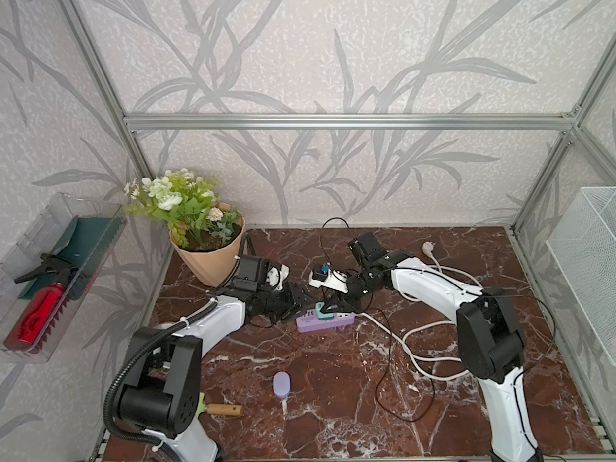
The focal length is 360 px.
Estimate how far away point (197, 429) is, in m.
0.58
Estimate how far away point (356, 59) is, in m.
0.87
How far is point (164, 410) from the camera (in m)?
0.46
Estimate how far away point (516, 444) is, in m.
0.62
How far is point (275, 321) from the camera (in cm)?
85.0
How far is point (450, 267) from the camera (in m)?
1.11
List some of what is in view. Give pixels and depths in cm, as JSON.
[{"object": "artificial white flower plant", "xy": [185, 201], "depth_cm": 88.7}, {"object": "red spray bottle", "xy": [40, 308], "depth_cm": 61.3}, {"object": "green garden fork wooden handle", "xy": [222, 409], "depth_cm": 83.2}]
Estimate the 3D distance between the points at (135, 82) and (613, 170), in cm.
115.6
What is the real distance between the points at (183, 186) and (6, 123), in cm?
33.8
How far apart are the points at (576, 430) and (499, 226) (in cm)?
66.1
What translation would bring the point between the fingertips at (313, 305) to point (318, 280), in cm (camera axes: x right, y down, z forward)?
1.4, -6.8, -8.4
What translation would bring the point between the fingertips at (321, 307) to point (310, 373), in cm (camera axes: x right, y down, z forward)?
-2.7, 16.4, -1.1
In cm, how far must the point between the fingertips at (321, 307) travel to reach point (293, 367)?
16.7
